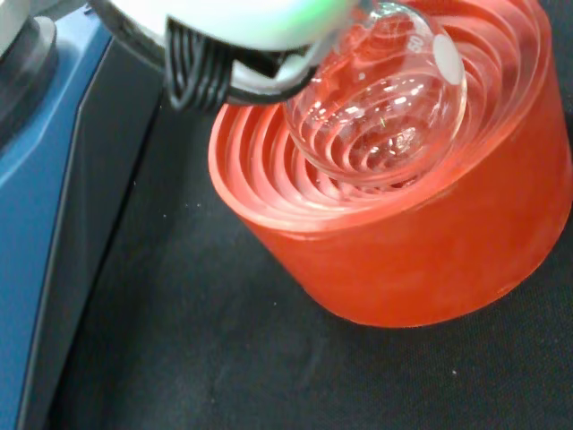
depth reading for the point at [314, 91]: 148mm
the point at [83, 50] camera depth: 248mm
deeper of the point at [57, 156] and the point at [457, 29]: the point at [57, 156]
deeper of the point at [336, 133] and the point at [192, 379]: the point at [192, 379]
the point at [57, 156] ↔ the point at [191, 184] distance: 56mm
